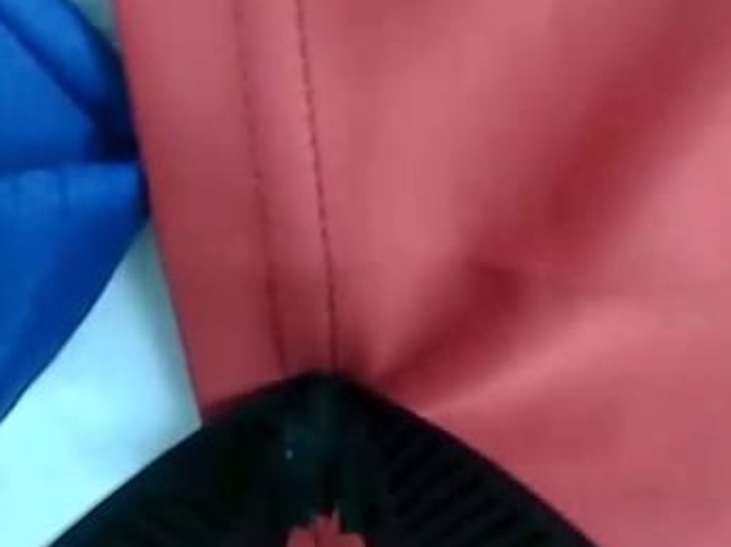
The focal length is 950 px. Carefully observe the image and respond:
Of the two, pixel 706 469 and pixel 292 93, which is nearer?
pixel 292 93

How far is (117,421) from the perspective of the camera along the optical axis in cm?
12.5

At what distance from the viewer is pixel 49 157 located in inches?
3.88

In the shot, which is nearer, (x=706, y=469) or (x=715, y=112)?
(x=715, y=112)

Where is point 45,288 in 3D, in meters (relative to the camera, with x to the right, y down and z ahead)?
(-0.033, 0.001, 0.098)

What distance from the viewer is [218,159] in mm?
106

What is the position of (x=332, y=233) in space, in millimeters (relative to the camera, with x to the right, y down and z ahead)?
(-4, -5, 112)

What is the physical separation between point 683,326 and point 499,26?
47 millimetres

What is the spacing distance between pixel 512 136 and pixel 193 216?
38mm

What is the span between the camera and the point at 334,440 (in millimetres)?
116

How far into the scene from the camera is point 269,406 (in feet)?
0.382

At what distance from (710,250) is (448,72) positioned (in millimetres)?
41

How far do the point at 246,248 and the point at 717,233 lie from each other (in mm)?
57

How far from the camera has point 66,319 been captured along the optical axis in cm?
10.3

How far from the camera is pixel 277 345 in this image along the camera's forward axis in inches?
4.69

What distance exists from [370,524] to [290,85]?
50 millimetres

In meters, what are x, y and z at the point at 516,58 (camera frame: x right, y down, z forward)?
(0.017, -0.024, 0.105)

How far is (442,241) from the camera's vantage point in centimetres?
11.5

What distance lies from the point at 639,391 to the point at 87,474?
74mm

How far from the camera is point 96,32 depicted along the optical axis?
0.099m
